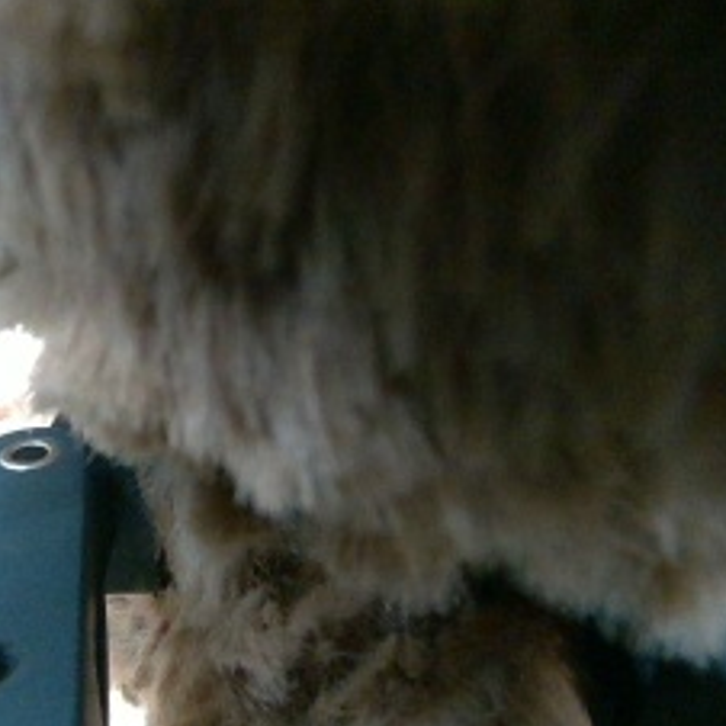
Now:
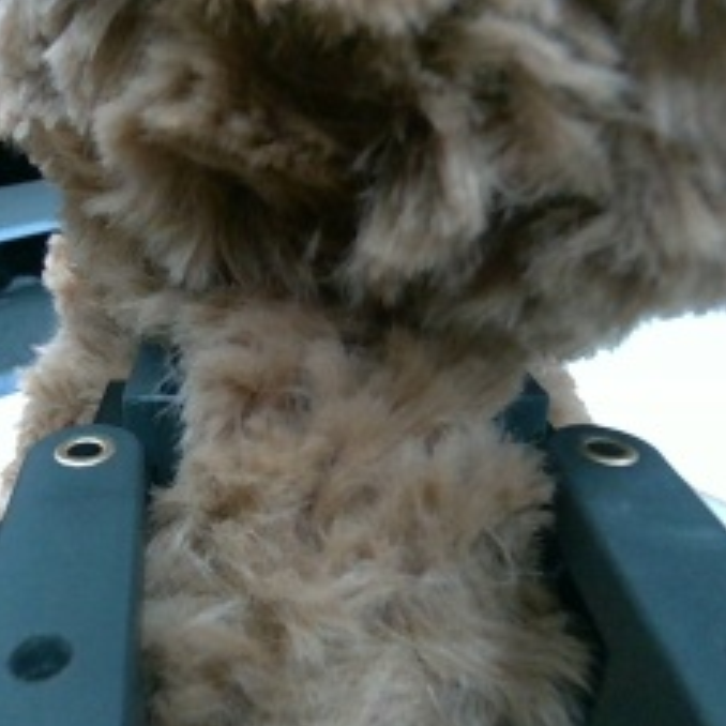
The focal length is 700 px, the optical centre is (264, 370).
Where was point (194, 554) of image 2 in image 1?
moved
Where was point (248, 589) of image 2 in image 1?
moved
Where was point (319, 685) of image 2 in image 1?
out of view
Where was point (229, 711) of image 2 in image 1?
out of view
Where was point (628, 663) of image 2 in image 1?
on the gripper
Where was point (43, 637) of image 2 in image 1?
on the gripper
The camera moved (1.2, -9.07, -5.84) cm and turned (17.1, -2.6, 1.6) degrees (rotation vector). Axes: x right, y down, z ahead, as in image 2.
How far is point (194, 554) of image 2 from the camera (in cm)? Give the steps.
In image 1: it moved, so can't triangulate
Depth ≈ 7.2 cm
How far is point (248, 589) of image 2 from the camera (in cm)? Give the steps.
In image 1: it moved, so can't triangulate
Depth ≈ 7.0 cm
